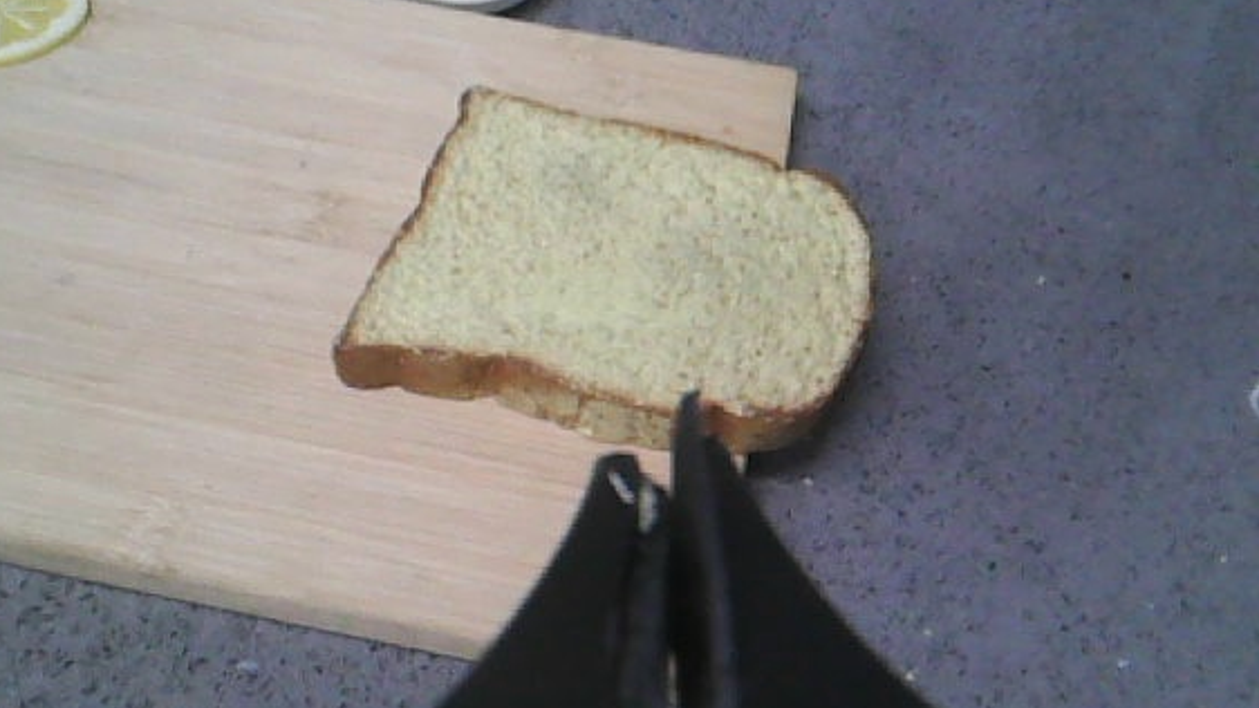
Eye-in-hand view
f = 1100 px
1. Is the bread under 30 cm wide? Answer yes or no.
yes
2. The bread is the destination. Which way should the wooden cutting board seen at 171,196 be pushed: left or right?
right
